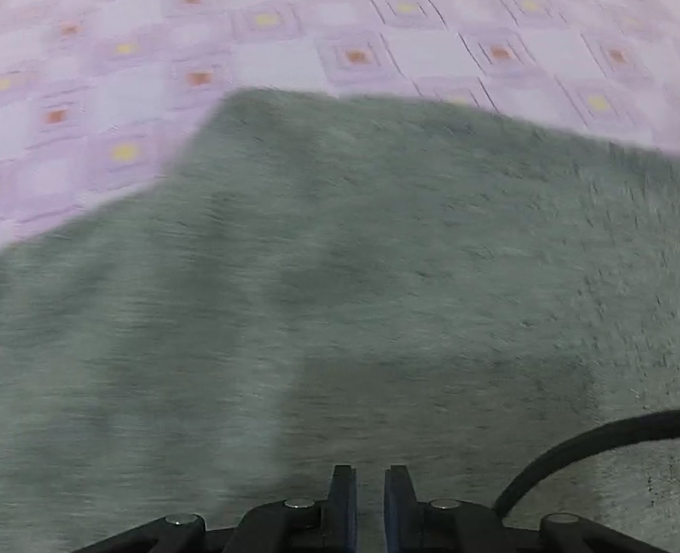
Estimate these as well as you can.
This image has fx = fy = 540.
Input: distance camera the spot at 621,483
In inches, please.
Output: 6.9 in.
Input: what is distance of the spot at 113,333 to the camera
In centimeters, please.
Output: 19.4 cm.
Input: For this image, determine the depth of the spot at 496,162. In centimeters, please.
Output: 24.1 cm.
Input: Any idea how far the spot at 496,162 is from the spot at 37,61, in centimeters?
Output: 27.2 cm.
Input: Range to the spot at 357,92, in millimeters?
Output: 256 mm.
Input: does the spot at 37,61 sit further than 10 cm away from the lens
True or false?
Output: True.
